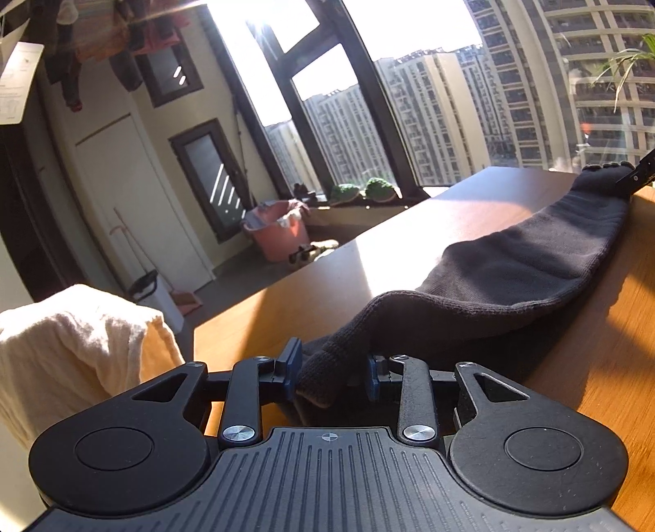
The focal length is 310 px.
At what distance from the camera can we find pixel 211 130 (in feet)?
7.274

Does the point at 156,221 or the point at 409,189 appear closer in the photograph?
the point at 409,189

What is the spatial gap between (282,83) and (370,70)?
0.772 metres

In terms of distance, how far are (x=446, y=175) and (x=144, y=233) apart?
6.943ft

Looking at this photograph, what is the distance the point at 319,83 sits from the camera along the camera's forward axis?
1.558m

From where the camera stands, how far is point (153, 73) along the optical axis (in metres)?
1.838

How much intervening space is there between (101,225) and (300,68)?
182.5 cm

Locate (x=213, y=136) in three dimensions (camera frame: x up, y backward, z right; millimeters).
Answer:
(1130, -2239, -979)

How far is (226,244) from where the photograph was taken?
2466mm

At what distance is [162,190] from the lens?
2082 mm

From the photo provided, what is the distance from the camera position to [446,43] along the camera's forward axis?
901 millimetres

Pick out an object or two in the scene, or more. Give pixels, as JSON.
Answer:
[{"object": "wooden table", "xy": [594, 348]}, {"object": "cream towel", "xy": [74, 340]}, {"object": "long dark grey sock", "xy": [512, 266]}]

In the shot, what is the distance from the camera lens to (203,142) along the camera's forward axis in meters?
2.209

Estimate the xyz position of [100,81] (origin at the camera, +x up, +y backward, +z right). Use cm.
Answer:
(154.6, -157.1, -186.3)

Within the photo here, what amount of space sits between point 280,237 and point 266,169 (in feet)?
2.937

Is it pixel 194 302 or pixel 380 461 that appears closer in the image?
pixel 380 461

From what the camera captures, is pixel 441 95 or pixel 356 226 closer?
pixel 441 95

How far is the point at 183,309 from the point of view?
6.535 ft
